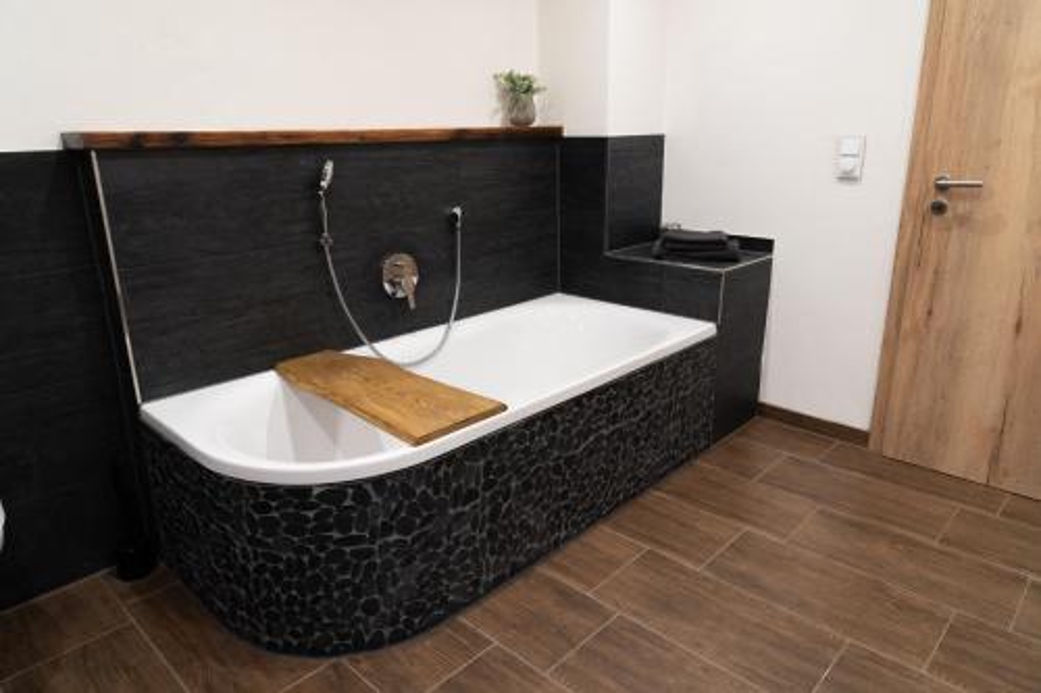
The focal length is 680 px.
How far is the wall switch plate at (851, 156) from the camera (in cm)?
252.5
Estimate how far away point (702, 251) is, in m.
2.756
